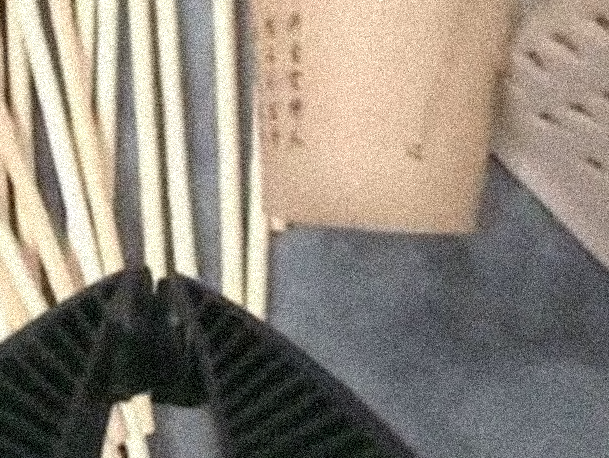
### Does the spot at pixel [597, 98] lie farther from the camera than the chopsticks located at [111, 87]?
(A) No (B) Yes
(A) No

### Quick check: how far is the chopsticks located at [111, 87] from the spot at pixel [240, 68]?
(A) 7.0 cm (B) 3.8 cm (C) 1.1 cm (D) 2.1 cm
(B) 3.8 cm

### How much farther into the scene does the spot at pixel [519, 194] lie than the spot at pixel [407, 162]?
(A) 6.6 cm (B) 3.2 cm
(A) 6.6 cm

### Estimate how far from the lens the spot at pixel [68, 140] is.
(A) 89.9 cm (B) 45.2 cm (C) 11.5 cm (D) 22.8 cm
(D) 22.8 cm

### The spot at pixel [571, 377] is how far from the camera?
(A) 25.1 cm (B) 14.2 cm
(A) 25.1 cm

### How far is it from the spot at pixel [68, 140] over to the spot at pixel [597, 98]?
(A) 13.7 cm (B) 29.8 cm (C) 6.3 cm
(A) 13.7 cm

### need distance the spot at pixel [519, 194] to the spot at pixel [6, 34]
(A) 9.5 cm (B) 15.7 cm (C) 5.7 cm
(B) 15.7 cm

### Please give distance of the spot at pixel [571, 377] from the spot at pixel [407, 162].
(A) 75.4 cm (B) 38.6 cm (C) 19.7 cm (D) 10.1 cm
(D) 10.1 cm

